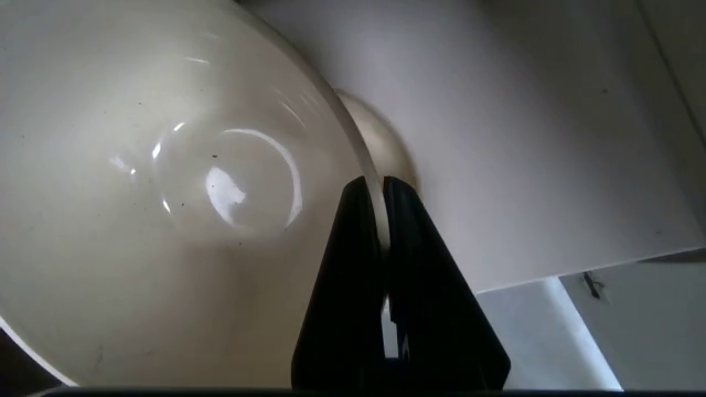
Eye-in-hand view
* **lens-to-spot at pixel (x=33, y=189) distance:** 15 cm
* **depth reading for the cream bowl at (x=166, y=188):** 18 cm
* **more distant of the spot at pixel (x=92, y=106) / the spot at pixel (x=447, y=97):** the spot at pixel (x=447, y=97)
